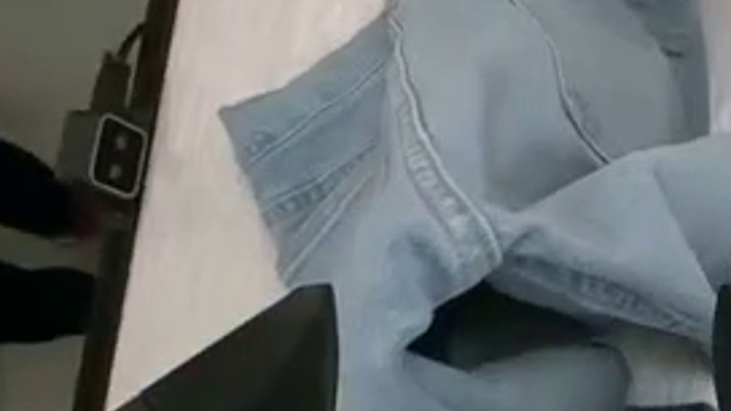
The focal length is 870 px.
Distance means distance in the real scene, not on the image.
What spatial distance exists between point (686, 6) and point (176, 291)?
33.8 cm

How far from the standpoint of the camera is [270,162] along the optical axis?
0.515m

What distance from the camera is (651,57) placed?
0.440 meters

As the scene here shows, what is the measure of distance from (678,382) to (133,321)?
31.9 centimetres

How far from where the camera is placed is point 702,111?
17.40 inches

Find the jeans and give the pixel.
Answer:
(493, 202)

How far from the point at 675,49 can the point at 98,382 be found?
1.271 feet

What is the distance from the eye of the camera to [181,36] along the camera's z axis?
0.573 meters

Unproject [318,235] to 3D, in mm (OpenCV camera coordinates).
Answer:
(-25, 16, 489)

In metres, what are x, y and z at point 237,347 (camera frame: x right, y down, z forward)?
(-0.012, 0.014, 0.086)

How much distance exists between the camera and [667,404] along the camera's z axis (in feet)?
1.362

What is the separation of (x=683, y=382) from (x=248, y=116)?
0.286 metres

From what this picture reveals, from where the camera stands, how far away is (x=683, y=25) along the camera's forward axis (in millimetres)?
448

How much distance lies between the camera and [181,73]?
0.567 metres

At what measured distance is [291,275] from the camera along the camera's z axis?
1.642 feet
